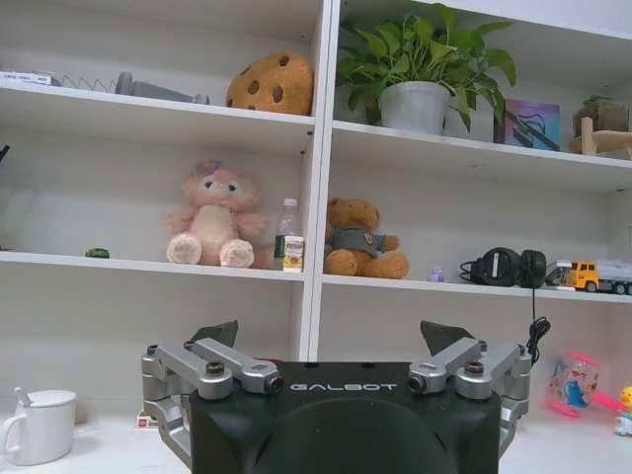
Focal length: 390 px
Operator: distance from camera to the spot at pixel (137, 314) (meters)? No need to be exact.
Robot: roughly 0.99 m
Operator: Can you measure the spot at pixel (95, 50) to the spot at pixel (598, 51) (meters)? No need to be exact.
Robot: roughly 1.37 m
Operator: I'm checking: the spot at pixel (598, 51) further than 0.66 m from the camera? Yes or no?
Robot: yes
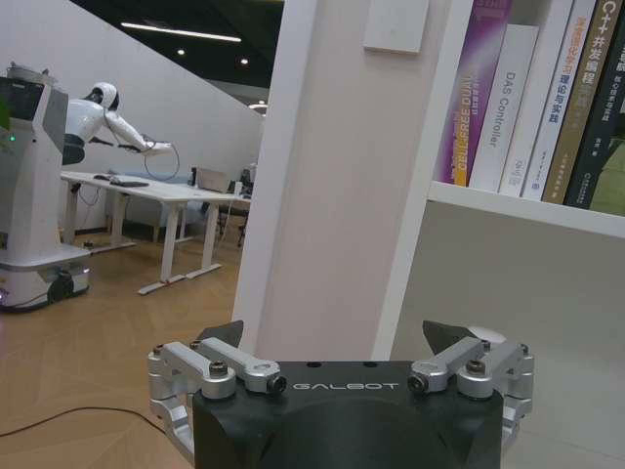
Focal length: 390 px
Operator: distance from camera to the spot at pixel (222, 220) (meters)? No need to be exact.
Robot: roughly 4.93 m
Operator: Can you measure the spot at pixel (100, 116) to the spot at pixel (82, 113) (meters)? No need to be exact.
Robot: roughly 0.10 m
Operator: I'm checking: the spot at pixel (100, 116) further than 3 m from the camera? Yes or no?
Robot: no
